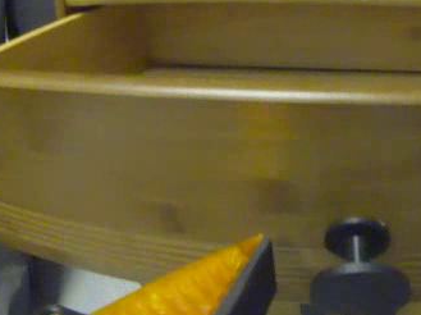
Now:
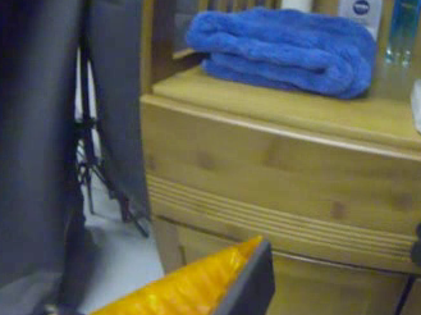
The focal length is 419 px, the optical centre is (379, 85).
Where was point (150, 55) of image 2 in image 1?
out of view
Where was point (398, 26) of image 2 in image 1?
out of view
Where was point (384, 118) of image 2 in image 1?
out of view
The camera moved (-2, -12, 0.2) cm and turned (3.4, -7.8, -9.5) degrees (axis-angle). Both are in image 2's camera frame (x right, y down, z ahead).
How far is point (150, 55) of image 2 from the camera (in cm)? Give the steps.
In image 1: out of view, so can't triangulate
Depth by eye: about 31.5 cm
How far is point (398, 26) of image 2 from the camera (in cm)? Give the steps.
In image 1: out of view, so can't triangulate
Depth by eye: about 56.3 cm
